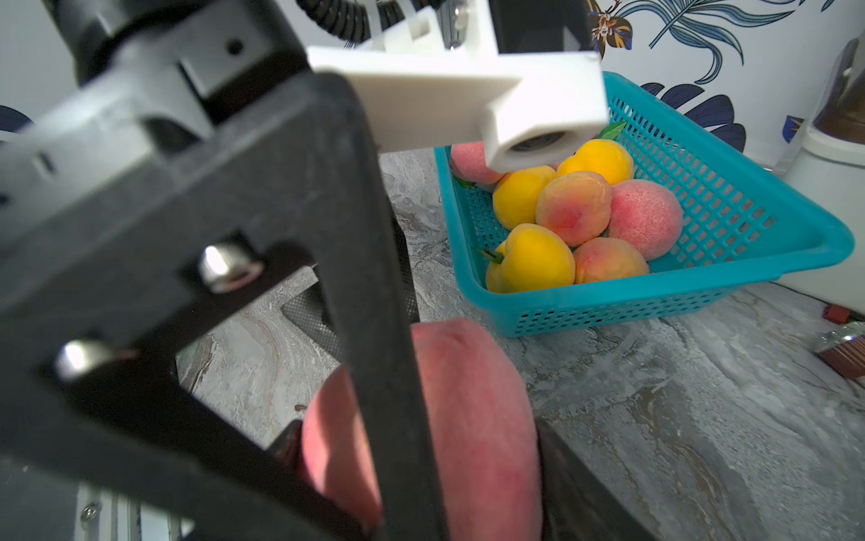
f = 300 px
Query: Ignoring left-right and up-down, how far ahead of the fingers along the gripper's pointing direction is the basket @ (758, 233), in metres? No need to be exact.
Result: 0.17 m forward.
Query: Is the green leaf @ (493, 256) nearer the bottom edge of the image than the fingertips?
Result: No.
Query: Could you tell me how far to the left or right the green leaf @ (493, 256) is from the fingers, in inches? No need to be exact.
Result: Maybe 3 in to the right.
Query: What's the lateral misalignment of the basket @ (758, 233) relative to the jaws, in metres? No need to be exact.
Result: Probably 0.27 m to the right.
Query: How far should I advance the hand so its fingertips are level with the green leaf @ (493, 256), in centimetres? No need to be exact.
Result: 21 cm forward.
